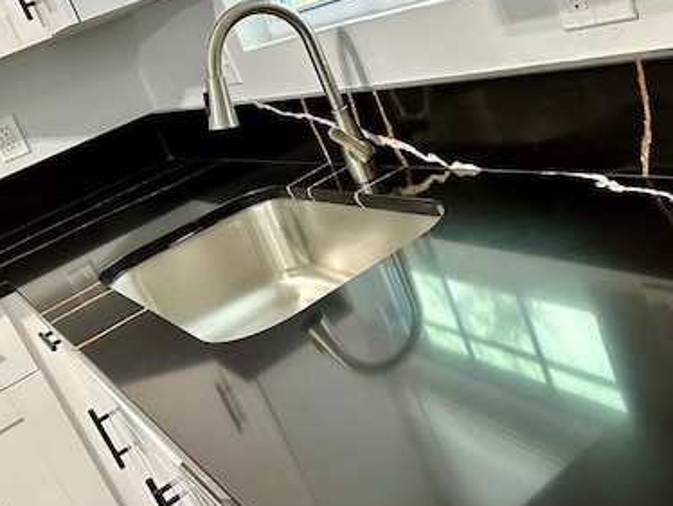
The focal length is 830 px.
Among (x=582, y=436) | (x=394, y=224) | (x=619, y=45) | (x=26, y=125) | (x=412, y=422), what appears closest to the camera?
(x=582, y=436)

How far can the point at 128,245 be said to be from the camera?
1.88 metres

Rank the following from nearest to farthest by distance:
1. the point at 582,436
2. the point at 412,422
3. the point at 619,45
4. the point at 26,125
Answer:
the point at 582,436
the point at 412,422
the point at 619,45
the point at 26,125

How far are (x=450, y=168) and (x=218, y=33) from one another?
46 centimetres

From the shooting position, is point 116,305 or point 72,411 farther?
point 72,411

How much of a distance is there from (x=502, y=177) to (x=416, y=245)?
0.22 m

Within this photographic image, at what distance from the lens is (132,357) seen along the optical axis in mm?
1204

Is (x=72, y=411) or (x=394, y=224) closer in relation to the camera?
(x=394, y=224)

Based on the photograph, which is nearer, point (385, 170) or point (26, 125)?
point (385, 170)

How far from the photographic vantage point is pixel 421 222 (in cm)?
136

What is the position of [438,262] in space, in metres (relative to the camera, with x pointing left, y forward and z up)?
(-0.14, 1.14, -0.01)

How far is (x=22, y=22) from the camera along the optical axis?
1.93m

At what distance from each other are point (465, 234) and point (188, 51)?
1.38 meters

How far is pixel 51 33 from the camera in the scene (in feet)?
6.27

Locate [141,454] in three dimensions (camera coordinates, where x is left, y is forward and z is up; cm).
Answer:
(34, 152, -35)

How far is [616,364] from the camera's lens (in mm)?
751

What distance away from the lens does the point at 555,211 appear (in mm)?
1134

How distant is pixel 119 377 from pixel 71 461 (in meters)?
0.96

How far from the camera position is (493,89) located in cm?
128

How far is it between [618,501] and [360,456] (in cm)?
25

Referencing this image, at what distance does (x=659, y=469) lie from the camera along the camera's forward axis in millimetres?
601

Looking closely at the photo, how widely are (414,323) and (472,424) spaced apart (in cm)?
25

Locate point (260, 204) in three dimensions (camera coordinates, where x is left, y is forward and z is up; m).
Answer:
(0.17, 1.85, 0.11)
